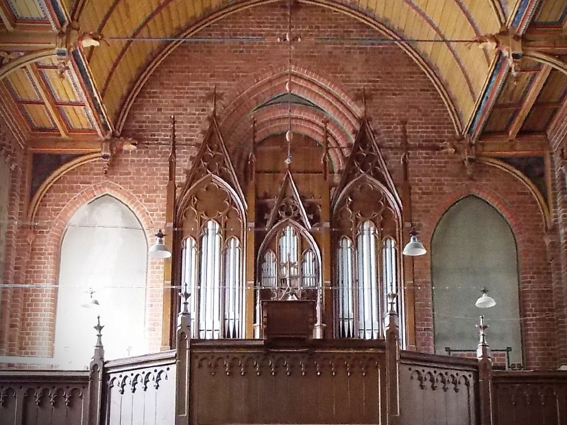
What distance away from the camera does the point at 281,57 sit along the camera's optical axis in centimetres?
1953

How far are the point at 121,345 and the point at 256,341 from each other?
21.3 ft

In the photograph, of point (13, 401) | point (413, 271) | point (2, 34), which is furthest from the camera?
point (413, 271)

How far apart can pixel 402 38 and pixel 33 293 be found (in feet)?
27.2

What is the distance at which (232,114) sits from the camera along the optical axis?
1931 centimetres

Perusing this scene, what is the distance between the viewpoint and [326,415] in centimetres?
1174

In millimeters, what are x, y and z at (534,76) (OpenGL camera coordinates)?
(3975, 2156, -16564)

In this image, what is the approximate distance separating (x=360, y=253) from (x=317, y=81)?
135 inches

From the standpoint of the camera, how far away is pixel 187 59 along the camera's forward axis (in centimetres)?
1958

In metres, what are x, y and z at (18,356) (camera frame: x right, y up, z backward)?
(-4.48, -2.43, -17.69)

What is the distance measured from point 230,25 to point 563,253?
292 inches

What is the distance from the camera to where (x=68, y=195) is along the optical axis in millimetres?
18702

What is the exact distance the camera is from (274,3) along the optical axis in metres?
19.8

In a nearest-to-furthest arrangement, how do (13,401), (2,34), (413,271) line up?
(13,401) → (2,34) → (413,271)

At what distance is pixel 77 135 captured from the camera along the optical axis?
18.7 metres

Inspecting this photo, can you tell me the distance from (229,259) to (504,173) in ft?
17.2

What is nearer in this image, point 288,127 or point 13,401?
point 13,401

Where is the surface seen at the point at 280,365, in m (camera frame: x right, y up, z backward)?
(-0.03, -1.73, -11.88)

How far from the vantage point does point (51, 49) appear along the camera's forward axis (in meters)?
15.0

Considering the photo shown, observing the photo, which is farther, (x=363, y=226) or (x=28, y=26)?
(x=363, y=226)

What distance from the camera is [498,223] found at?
18.8 metres

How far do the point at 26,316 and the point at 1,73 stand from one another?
4.70 meters

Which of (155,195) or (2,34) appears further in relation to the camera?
(155,195)
